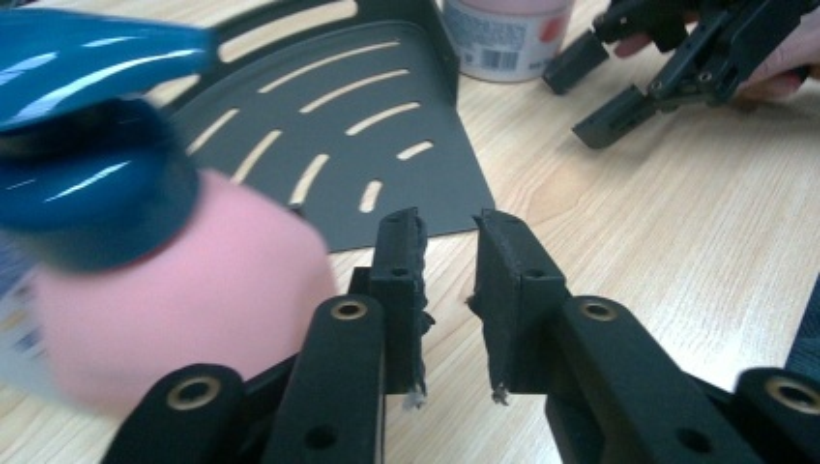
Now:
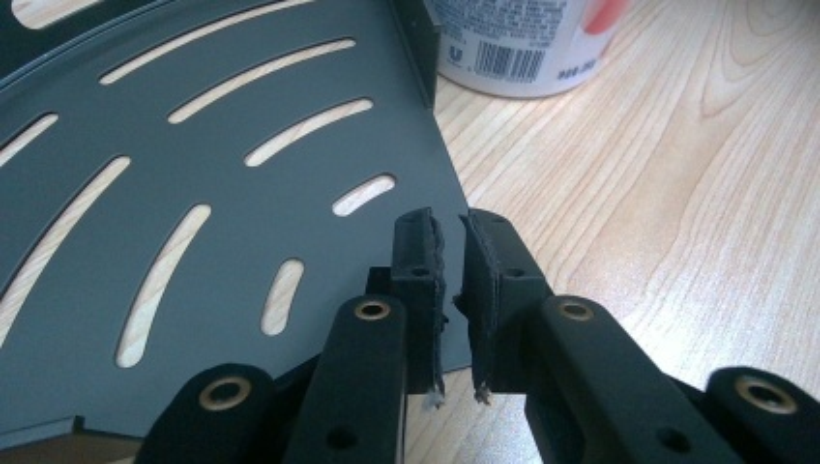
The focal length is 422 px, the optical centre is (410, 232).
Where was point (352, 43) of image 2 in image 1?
[406, 71]
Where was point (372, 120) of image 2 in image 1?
[419, 113]
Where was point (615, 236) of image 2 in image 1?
[562, 174]
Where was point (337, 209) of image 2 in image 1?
[399, 157]
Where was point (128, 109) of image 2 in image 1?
[277, 105]
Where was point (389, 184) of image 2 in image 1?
[429, 145]
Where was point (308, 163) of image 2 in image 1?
[382, 134]
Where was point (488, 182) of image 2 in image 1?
[489, 145]
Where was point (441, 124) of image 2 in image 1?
[461, 116]
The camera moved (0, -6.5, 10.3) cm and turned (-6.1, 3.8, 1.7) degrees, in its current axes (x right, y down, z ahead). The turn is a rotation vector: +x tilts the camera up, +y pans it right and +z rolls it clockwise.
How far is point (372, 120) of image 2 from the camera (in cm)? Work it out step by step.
Match in image 1: (419, 113)
Lens distortion: small
With the camera's turn undone = (419, 113) rotated by (6.1, -3.8, -1.7) degrees = (386, 63)
Disparity in y = 63 - 120 = -57 px
Pixels from centre = 63 - 232 = -169 px
Depth = (focal length * move down - pixels from centre * move ahead) / disparity = (422 * (-6.5) - (-169) * 10.3) / (-57) = (-2743 - (-1740.7)) / (-57) = -1002.3 / (-57) = 17.6 cm
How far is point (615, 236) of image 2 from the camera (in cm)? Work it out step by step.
Match in image 1: (562, 174)
Lens distortion: small
With the camera's turn undone = (562, 174) rotated by (6.1, -3.8, -1.7) degrees = (531, 125)
Disparity in y = 125 - 236 = -111 px
Pixels from centre = 125 - 232 = -107 px
Depth = (focal length * move down - pixels from centre * move ahead) / disparity = (422 * (-6.5) - (-107) * 10.3) / (-111) = (-2743 - (-1102.1)) / (-111) = -1640.9 / (-111) = 14.8 cm
